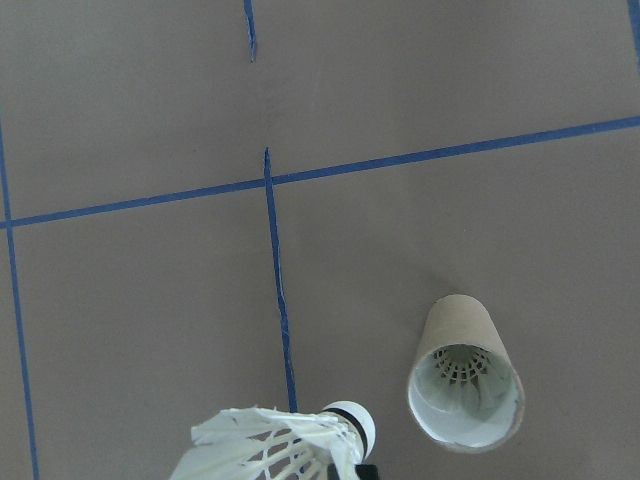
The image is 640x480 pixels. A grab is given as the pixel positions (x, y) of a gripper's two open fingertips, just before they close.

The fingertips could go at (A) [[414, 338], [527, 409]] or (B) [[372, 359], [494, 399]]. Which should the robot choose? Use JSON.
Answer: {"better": "A", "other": "finger_hits_object"}

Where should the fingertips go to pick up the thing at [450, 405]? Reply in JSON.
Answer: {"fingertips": [[397, 372], [529, 378]]}

